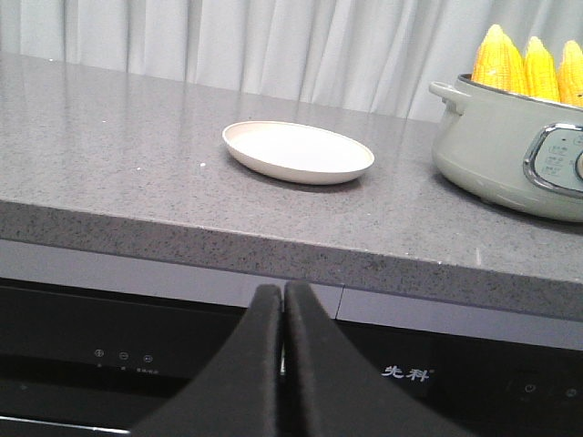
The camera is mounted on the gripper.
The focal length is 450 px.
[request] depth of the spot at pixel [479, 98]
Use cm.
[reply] 52.8 cm
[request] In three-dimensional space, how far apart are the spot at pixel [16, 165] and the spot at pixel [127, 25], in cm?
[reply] 58.7 cm
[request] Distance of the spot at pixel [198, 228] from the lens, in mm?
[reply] 394 mm
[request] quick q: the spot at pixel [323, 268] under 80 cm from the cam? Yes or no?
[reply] yes
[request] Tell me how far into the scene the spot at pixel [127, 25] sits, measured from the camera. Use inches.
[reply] 37.0 in
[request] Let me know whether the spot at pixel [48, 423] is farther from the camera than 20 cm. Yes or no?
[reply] yes
